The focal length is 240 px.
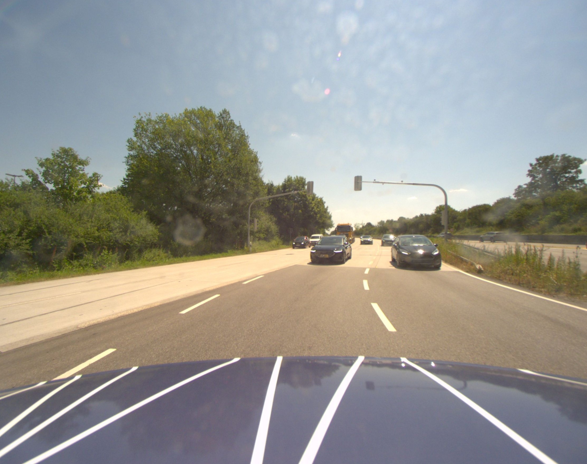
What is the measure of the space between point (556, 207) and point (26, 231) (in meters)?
55.7

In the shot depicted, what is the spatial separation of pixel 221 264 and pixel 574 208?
4438 cm

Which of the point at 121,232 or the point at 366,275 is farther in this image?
the point at 121,232

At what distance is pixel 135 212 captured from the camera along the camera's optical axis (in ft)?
59.4

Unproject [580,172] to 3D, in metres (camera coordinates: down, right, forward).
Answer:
(-9.80, 46.99, 42.76)

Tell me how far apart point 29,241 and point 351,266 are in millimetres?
15486

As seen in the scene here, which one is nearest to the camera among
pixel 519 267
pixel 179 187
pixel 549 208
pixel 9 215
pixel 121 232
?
pixel 519 267

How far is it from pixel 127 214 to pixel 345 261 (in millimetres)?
13787

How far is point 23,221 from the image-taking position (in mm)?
10868

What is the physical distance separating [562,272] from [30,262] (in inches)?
805

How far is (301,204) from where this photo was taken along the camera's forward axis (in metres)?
42.6

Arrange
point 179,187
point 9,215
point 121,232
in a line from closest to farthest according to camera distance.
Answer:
point 9,215, point 121,232, point 179,187

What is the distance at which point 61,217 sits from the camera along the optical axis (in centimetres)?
1200

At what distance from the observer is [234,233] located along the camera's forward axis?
2691 cm

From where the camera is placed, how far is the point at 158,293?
7.00m

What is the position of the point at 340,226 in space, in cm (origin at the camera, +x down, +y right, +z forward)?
(-90, 775, 4172)

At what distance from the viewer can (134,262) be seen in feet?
48.5

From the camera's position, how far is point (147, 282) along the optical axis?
881 cm

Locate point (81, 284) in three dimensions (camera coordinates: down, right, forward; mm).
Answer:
(1997, -8055, 8605)

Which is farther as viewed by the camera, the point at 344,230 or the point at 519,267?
the point at 344,230

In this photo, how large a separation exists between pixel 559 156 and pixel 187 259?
59770 millimetres

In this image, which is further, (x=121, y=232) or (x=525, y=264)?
(x=121, y=232)

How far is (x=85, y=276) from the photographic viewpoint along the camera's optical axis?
34.1ft
